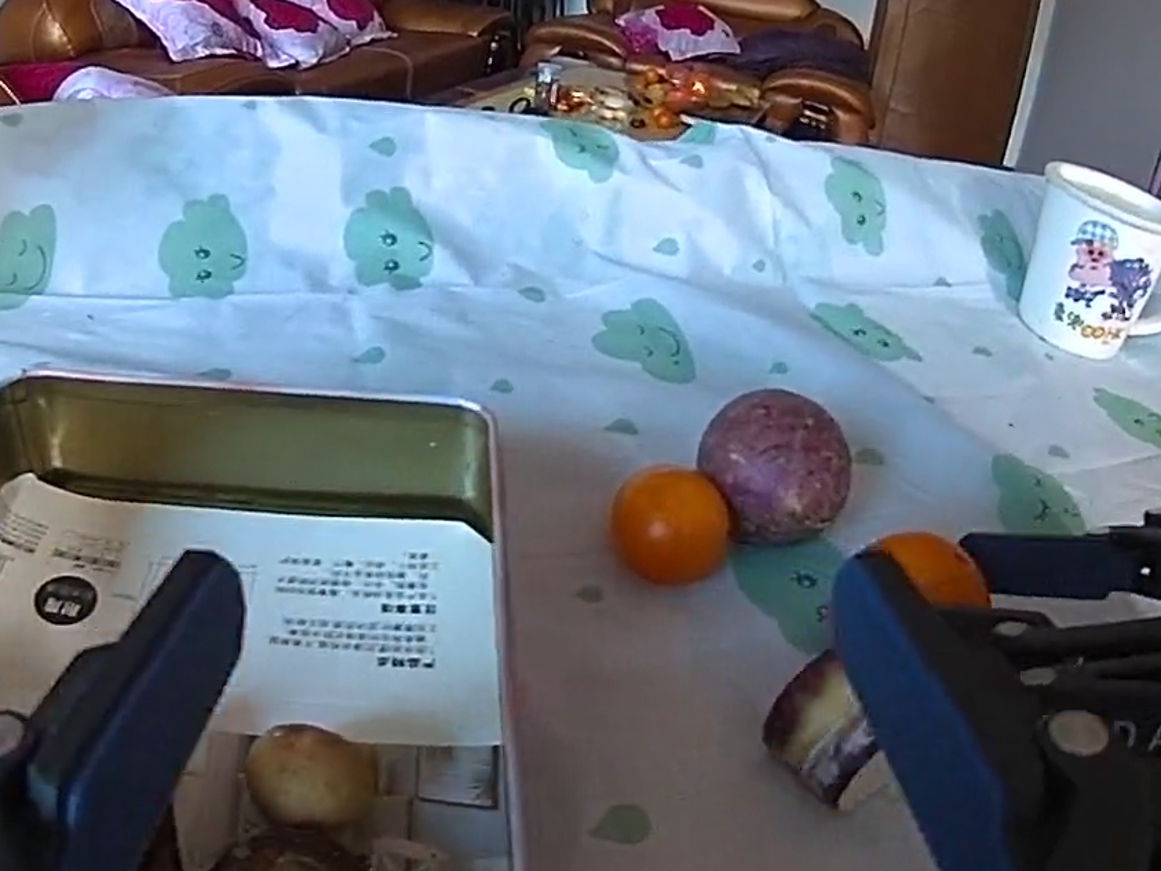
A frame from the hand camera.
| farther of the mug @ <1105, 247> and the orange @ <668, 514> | The mug |
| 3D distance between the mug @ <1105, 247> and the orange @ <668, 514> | 34.4 cm |
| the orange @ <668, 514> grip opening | 3.4 cm |
